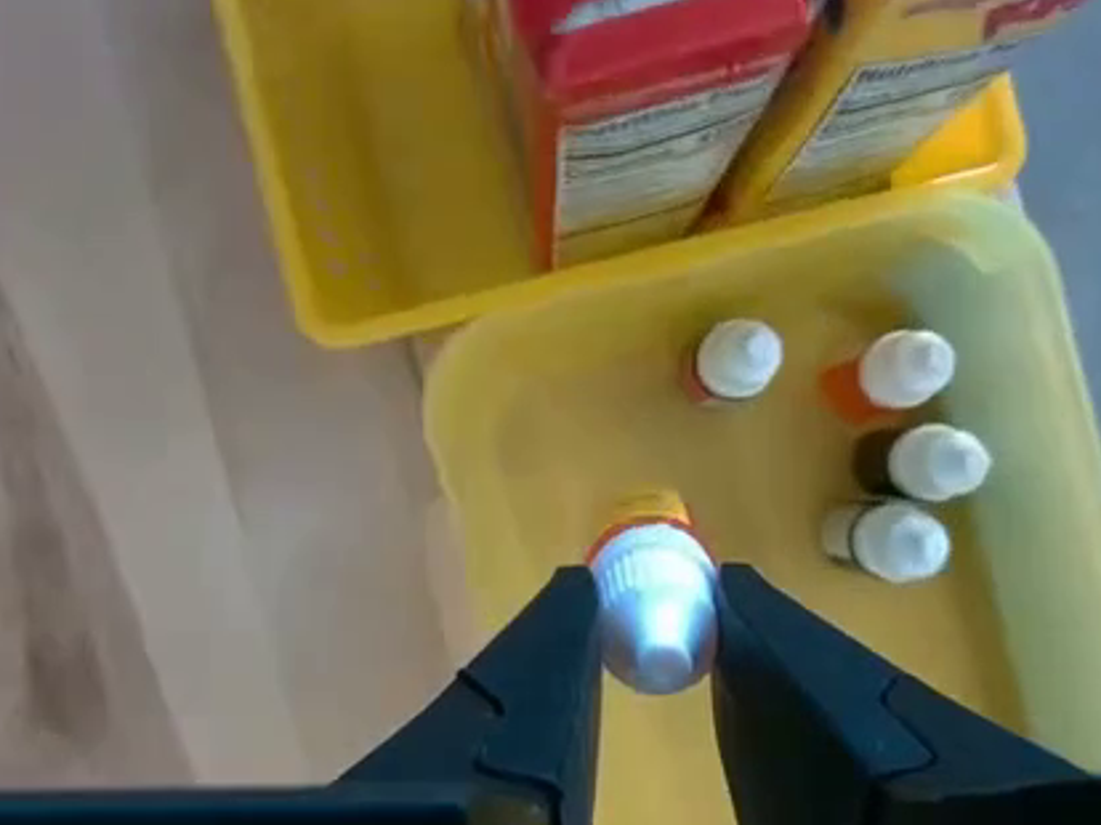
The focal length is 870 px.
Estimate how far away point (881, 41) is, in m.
0.120
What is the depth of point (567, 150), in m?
0.131
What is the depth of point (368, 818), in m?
0.034
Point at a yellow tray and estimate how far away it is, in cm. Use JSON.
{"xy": [389, 182], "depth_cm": 22.5}
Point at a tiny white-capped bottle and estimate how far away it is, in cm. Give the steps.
Position in the image: (886, 536)
Edges: (886, 501), (886, 578)
Apparent span = 578 - 501 = 77 px
Physical span ≈ 1.8 cm
Distance from the camera = focal length · physical span / apparent span = 870 · 1.8 / 77 = 20.3 cm
